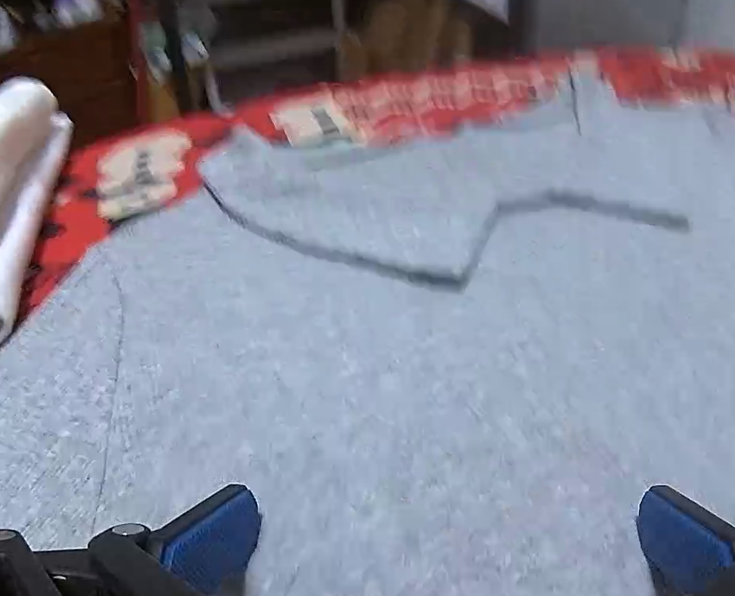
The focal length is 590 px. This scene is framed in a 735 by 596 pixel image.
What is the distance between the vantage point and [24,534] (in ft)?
0.483

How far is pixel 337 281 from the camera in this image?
22.9 centimetres

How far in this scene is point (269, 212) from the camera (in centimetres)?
27.3

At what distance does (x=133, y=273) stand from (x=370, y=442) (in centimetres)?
14.8

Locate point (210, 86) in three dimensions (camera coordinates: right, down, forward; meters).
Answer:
(-0.484, -0.640, 1.668)

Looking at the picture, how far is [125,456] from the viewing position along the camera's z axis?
0.548 ft

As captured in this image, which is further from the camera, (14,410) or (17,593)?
(14,410)

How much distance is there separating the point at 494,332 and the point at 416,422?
0.046 m

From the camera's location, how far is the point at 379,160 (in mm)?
305

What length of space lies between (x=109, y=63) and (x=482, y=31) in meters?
1.092

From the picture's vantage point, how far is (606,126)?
31.8 centimetres

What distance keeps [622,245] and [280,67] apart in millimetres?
1796

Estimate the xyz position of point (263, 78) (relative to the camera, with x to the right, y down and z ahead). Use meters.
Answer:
(-0.355, -0.719, 1.831)

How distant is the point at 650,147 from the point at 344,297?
199 mm

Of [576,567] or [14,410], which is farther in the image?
[14,410]

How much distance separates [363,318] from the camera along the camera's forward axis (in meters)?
0.208

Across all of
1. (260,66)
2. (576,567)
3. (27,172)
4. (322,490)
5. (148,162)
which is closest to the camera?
(576,567)

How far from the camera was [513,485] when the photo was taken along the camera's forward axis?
0.144 metres

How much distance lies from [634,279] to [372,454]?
0.121m

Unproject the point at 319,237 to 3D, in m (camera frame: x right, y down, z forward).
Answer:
(-0.021, -0.026, 0.249)

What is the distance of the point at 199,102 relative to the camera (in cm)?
159.4

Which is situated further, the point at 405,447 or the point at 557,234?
the point at 557,234

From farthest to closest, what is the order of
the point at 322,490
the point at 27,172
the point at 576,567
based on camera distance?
the point at 27,172 > the point at 322,490 > the point at 576,567
